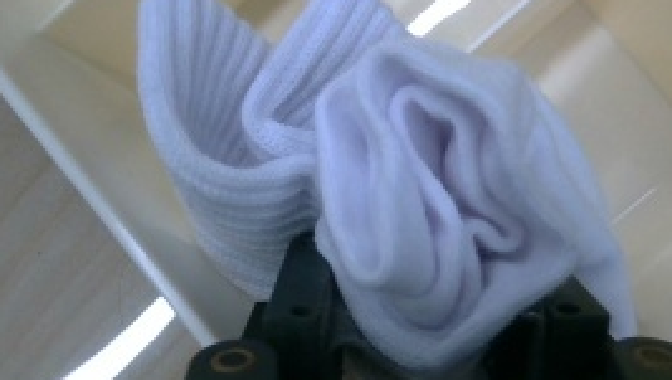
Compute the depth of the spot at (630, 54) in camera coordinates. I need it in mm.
149 mm or so.
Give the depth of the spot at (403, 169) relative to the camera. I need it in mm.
I'd estimate 79 mm.
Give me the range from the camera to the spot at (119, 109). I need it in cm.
It's about 13.0 cm away.
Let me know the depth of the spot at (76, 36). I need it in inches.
It's 5.0 in away.
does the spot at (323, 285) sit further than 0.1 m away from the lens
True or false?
False
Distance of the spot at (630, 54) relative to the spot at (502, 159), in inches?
About 3.9 in, straight-line.
